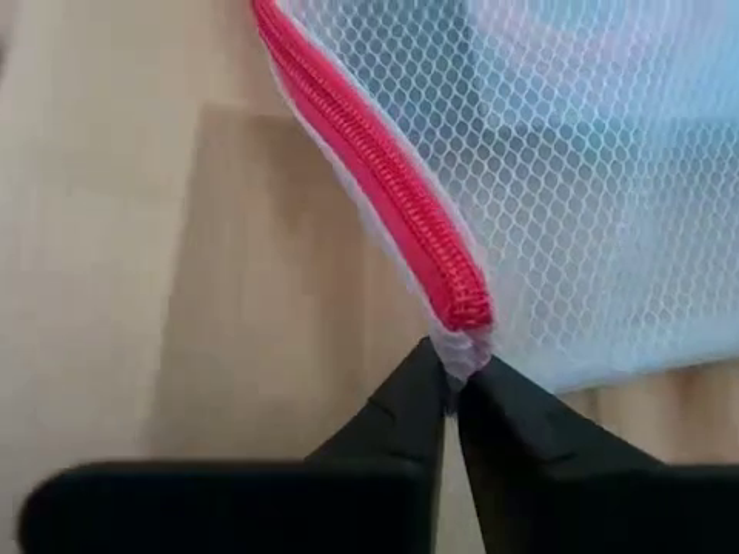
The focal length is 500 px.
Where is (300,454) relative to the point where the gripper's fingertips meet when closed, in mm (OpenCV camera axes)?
(-33, 21, 1)

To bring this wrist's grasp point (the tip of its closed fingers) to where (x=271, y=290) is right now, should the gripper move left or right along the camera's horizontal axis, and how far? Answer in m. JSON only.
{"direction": "left", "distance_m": 0.041}

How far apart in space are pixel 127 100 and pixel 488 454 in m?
0.118

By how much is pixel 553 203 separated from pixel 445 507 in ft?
0.285

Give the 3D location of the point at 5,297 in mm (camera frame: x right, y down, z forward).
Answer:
(-75, 4, 107)

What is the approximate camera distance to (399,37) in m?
0.145

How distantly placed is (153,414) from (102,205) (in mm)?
49

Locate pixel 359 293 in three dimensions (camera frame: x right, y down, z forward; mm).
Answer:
(-2, 4, 125)

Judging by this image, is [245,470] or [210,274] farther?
[210,274]

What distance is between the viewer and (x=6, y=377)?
10.2 cm

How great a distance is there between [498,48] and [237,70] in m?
0.077

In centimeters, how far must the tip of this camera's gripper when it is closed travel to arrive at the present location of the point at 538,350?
3.4

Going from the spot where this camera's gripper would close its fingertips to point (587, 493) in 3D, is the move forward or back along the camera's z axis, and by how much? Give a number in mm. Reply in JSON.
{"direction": "back", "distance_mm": 62}

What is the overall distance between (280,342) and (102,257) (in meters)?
0.043

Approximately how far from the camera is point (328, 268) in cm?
12.5

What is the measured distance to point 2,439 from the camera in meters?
0.099

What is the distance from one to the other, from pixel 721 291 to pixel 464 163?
3.52 inches

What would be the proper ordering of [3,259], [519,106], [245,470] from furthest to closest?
[519,106] → [3,259] → [245,470]

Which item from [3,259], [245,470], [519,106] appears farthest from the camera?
[519,106]

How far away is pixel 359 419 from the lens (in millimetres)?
69

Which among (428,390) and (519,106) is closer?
(428,390)

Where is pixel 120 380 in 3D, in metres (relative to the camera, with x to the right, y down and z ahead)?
(-0.051, 0.022, 0.107)

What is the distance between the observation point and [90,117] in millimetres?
124

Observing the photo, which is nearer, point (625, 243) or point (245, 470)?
point (245, 470)

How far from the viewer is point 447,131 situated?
0.141 m

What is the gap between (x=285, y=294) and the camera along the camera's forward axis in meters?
0.121

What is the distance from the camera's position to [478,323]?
0.099m
